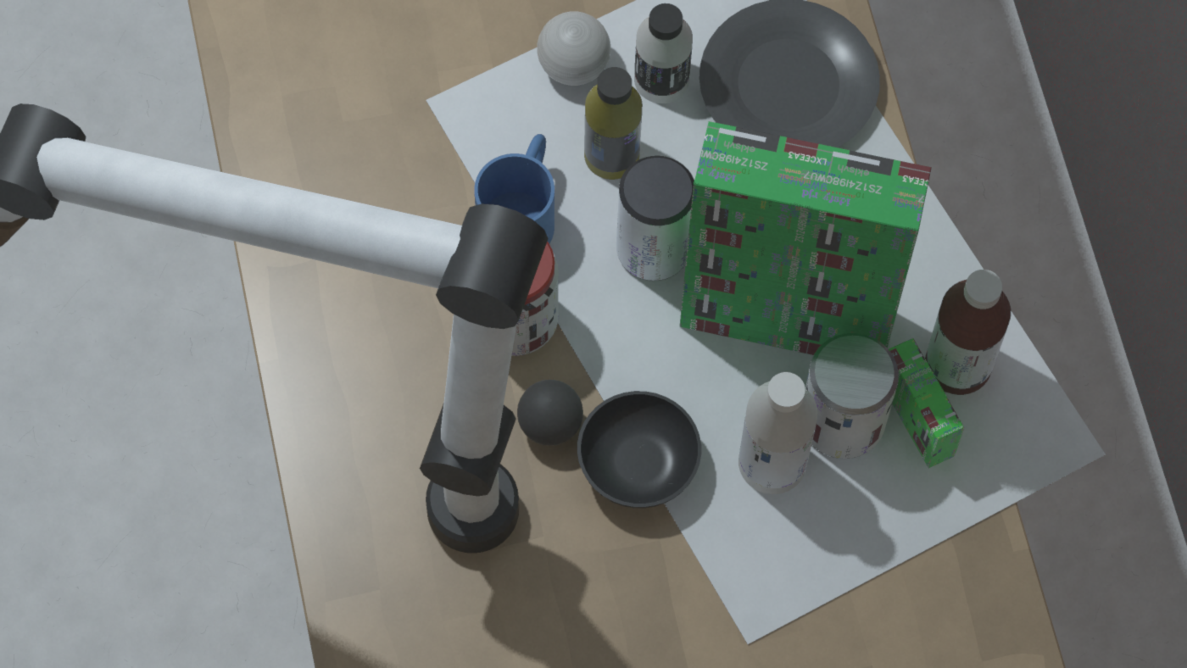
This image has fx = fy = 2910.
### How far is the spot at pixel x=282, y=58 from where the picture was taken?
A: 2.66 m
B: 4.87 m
A: 2.66 m

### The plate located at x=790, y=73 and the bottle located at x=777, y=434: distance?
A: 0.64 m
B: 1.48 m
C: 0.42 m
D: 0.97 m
C: 0.42 m

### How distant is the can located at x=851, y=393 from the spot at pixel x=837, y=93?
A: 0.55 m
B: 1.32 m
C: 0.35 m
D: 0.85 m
C: 0.35 m

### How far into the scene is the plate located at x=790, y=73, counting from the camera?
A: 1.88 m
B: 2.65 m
B: 2.65 m

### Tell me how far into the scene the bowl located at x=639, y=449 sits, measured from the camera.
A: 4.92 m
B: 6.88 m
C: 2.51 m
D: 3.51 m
C: 2.51 m

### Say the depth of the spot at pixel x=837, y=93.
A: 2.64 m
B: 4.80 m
A: 2.64 m

